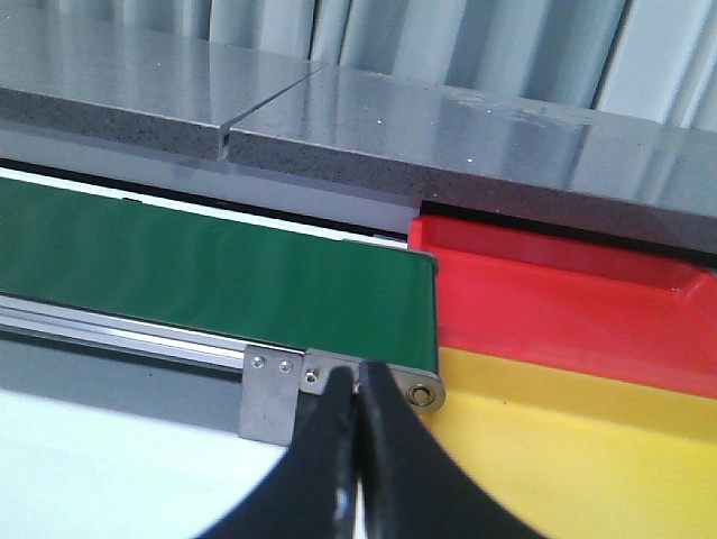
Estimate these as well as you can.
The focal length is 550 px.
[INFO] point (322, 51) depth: 121 cm
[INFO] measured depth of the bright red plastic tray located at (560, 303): 55 cm
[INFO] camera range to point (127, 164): 62 cm
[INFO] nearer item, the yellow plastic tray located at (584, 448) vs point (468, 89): the yellow plastic tray located at (584, 448)
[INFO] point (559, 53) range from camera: 118 cm
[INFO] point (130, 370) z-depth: 38 cm
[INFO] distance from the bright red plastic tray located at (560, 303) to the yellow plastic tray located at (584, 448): 20 cm
